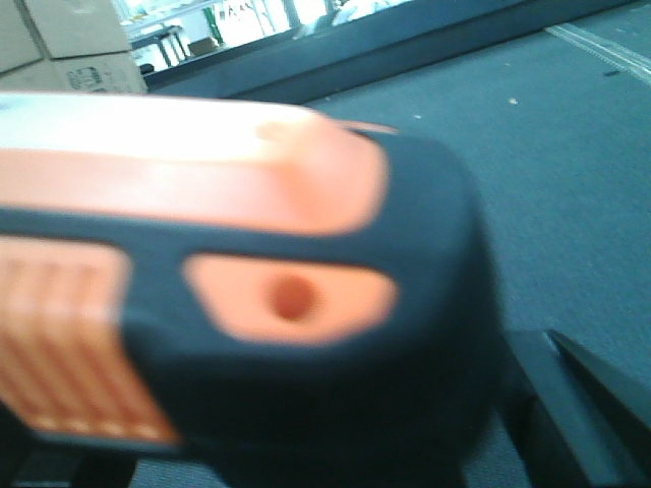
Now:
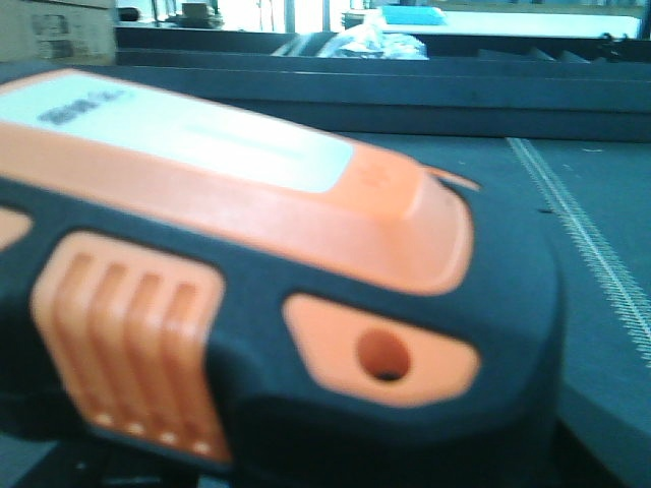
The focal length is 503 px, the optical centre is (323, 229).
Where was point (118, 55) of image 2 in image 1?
[148, 90]
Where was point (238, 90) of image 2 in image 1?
[268, 75]
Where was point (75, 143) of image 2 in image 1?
out of view
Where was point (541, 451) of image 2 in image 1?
on the gripper
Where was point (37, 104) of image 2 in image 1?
out of view
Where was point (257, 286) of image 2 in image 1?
moved
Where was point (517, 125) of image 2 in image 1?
[552, 12]
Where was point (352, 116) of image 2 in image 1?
[383, 62]
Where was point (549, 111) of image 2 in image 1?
out of view
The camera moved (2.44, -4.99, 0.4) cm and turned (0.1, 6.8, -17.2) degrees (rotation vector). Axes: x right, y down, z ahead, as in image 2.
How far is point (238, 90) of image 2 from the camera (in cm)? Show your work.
Match in image 1: (268, 75)
Lens distortion: small
With the camera's turn undone = (268, 75) rotated by (-0.1, -6.8, 17.2) degrees = (257, 55)
Disparity in y = 55 − 90 = -35 px
Pixels from centre = 55 − 229 = -174 px
Depth = (focal length × move down − pixels from centre × move ahead) ÷ disparity = (503 × (-4.99) − (-174) × 0.4) ÷ (-35) = (-2509.97 − (-69.6)) ÷ (-35) = -2440.37 ÷ (-35) = 69.7 cm
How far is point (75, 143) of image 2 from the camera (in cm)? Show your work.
Match in image 1: out of view, so can't triangulate
Depth ≈ 7.3 cm
